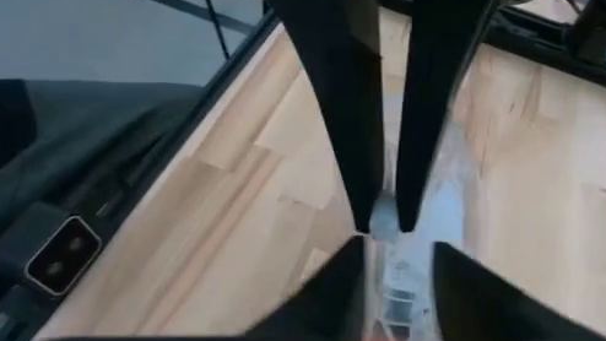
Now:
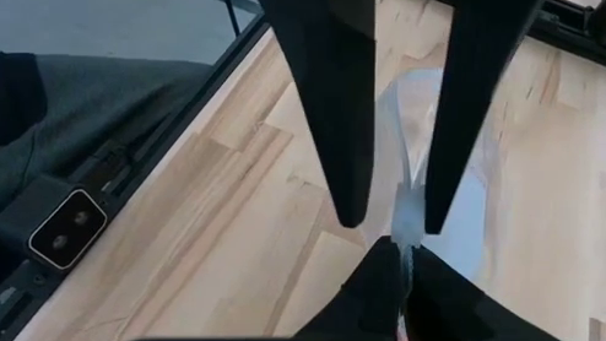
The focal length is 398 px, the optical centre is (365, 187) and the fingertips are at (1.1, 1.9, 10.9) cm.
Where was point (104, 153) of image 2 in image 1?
[97, 179]
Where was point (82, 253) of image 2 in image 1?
[77, 278]
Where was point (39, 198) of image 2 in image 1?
[36, 226]
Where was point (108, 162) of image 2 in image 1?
[101, 187]
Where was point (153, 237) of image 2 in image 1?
[148, 260]
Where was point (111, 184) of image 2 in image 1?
[105, 208]
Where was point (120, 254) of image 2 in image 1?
[116, 278]
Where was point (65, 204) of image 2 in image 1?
[60, 231]
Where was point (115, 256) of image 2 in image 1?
[111, 280]
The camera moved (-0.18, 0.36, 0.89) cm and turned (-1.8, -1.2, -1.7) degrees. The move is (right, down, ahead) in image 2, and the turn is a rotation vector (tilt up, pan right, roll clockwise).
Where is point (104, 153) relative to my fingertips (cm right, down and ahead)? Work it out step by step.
Same point in image 1: (97, 179)
Lens distortion: small
Without the rotation = (97, 179) rotated by (1.8, 1.2, 1.7) degrees = (109, 159)
Parallax in y = 159 - 153 = 6 px, too small to triangulate
Depth ≈ 27.0 cm
Right of the camera ≈ -17.9 cm
Down from the camera ≈ -2.3 cm
From the fingertips = (right, down, depth) - fingertips = (-17.9, -2.3, 27.0) - (1.1, 1.9, 10.9) = (-19.0, -4.2, 16.1) cm
Would closing now pinch that exact spot? no
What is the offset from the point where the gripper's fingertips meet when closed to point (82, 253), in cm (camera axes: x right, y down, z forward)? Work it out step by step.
Same point in image 1: (77, 278)
Lens distortion: small
Without the rotation = (77, 278) rotated by (1.8, 1.2, 1.7) degrees = (89, 255)
Parallax in x = 89 - 82 = 7 px, too small to triangulate
Depth ≈ 26.5 cm
Right of the camera ≈ -19.1 cm
Down from the camera ≈ 4.4 cm
From the fingertips = (right, down, depth) - fingertips = (-19.1, 4.4, 26.5) - (1.1, 1.9, 10.9) = (-20.2, 2.5, 15.6) cm
Would closing now pinch that exact spot? no
